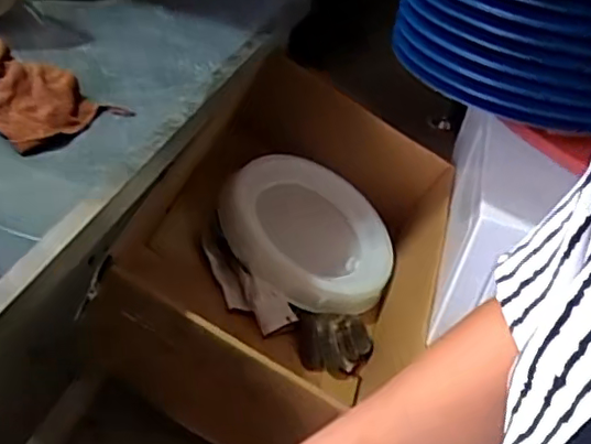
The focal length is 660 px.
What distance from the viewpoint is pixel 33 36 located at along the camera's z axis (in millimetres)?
930

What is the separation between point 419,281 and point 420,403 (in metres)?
0.871

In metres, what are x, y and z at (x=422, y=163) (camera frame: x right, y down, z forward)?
(0.239, -0.111, 1.269)

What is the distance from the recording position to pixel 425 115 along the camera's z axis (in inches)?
67.91

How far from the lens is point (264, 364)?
2.506 feet

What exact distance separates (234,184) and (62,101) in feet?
1.490

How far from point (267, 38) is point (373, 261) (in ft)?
1.444

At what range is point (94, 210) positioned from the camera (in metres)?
0.630

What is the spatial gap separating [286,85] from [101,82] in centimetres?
39.2

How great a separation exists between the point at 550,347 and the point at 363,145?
100.1 cm

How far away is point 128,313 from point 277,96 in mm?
517

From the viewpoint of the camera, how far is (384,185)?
129.0 cm

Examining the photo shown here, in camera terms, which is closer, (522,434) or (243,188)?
(522,434)

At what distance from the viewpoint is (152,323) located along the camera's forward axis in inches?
30.70

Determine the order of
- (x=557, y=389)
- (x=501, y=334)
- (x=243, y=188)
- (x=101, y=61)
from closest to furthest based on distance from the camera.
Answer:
1. (x=557, y=389)
2. (x=501, y=334)
3. (x=101, y=61)
4. (x=243, y=188)

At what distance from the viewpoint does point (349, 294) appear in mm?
1136

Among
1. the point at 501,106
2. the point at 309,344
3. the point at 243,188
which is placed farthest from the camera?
the point at 243,188

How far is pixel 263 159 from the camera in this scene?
121.0 centimetres

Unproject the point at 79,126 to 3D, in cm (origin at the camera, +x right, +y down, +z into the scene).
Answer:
(-24.7, -11.0, 73.4)

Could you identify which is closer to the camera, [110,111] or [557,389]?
[557,389]

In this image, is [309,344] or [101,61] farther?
[309,344]

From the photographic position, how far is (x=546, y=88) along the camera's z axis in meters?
0.680

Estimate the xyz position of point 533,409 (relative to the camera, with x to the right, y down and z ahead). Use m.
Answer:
(0.096, 0.076, 0.277)
